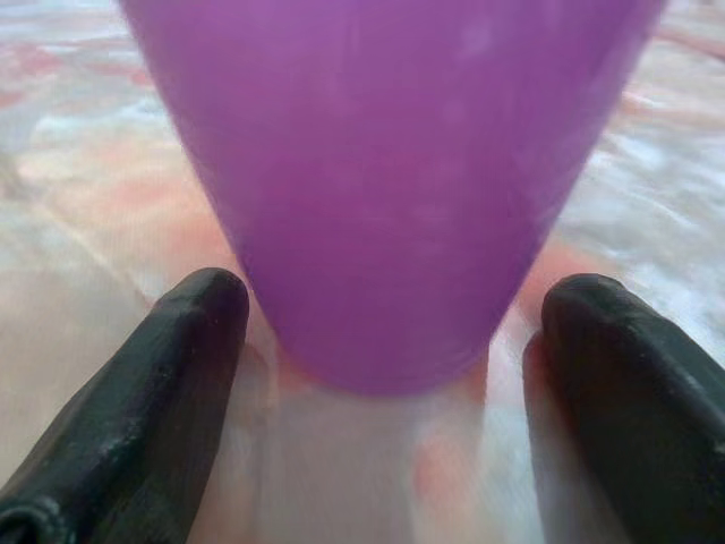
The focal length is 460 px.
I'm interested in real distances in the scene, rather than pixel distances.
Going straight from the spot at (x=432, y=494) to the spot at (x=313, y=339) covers 1.4 inches.
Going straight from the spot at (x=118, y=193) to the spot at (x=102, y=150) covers 1.4 inches.
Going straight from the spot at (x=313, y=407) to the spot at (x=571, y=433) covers 2.0 inches.
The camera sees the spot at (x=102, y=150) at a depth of 7.2 inches.
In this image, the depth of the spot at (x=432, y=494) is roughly 3.3 inches.
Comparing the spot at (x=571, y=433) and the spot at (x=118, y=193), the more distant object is the spot at (x=118, y=193).
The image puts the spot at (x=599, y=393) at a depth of 3.0 inches.
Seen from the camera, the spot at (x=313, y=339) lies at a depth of 3.7 inches.
